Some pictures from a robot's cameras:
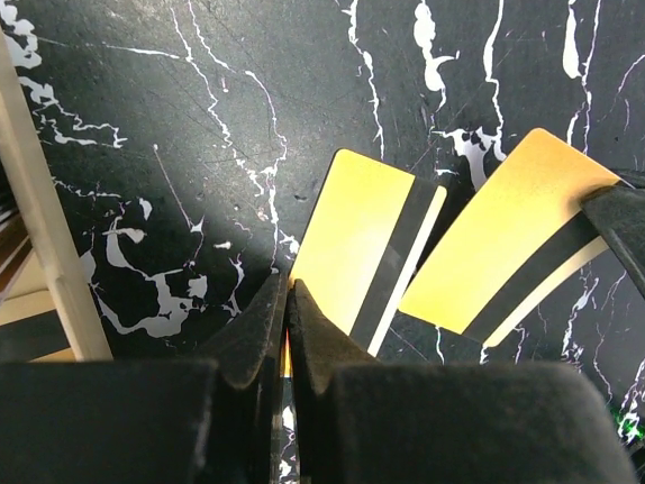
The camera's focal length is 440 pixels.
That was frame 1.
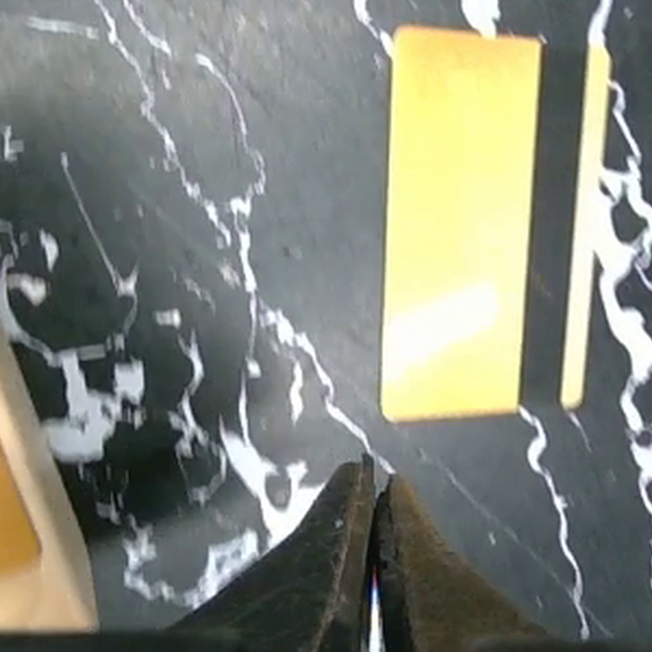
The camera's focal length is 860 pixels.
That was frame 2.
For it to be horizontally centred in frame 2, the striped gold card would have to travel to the left.
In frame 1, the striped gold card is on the right.
